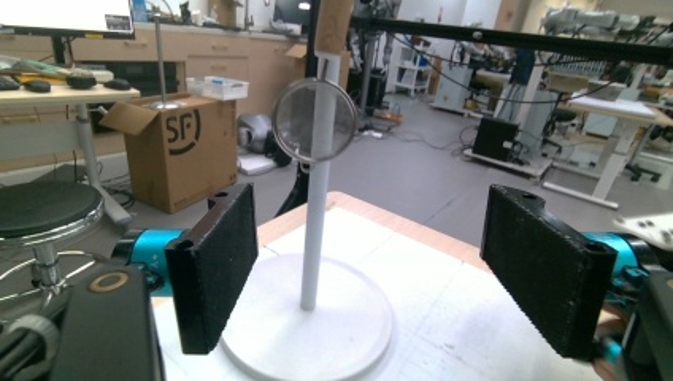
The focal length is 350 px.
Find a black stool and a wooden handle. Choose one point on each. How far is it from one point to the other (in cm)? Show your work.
Black stool: pixel (49, 210), depth ~ 92.6 cm
Wooden handle: pixel (327, 43), depth ~ 24.6 cm
Difference across the image ~ 78.7 cm
Depth difference = 92.6 - 24.6 = 68.0 cm
Straight-line distance = sqrt(difference across the image**2 + depth difference**2) = sqrt(78.7**2 + 68.0**2) = 104.0 cm
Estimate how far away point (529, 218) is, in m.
0.083
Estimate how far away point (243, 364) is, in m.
0.343
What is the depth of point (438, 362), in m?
0.382
